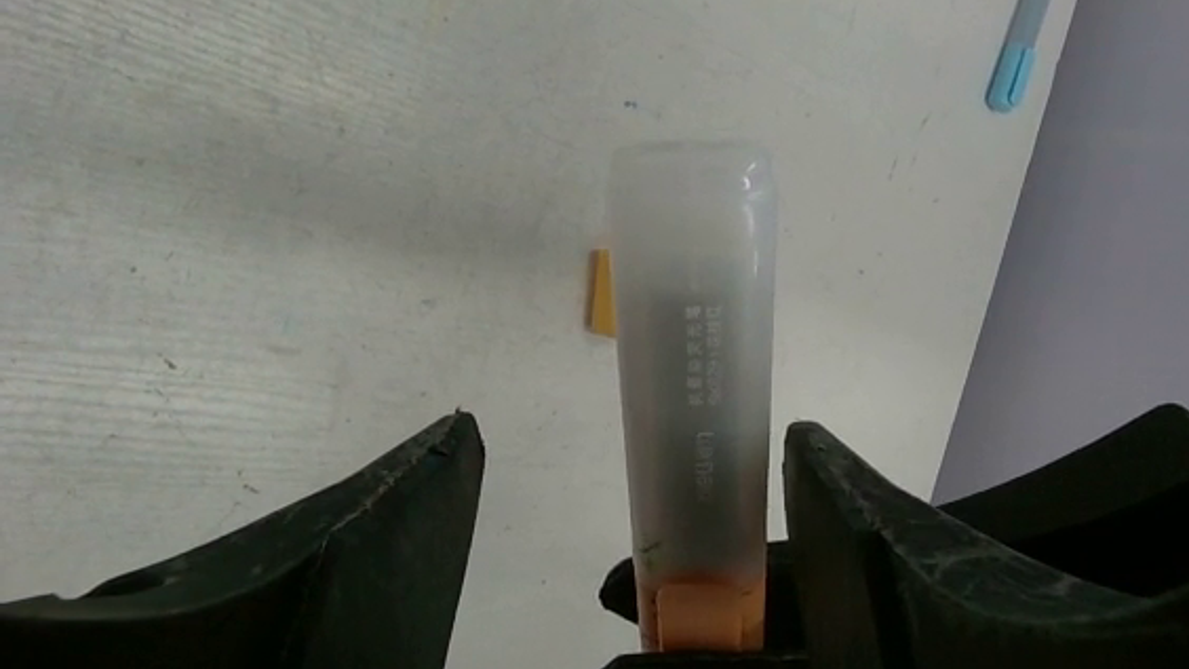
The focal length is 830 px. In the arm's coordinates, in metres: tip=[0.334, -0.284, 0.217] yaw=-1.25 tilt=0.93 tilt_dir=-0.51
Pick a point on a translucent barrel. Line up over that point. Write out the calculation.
Translucent barrel: pixel (692, 334)
Going straight down, the gripper lands at: (629, 434)
Error right in the picture: about -0.009 m (measured in the arm's xy plane; from this camera angle, the point appears right of the landing spot)
Error up in the picture: about 0.026 m
Picture right, in the arm's axes = (cos(yaw), sin(yaw)) = (cos(-1.25), sin(-1.25)) = (0.315, -0.949)
Picture up, in the arm's axes = (-sin(yaw), cos(yaw)) = (0.949, 0.315)
Move = error right * picture right + error up * picture up = -0.009 * (0.315, -0.949) + 0.026 * (0.949, 0.315) = (0.022, 0.017) m
New position = tip + move = (0.334, -0.284) + (0.022, 0.017) = (0.356, -0.267) m
Length of the move = sqrt(0.022^2 + 0.017^2) = 0.028 m
Already lined up (within 0.02 m)? 0.028 >= 0.02, so no
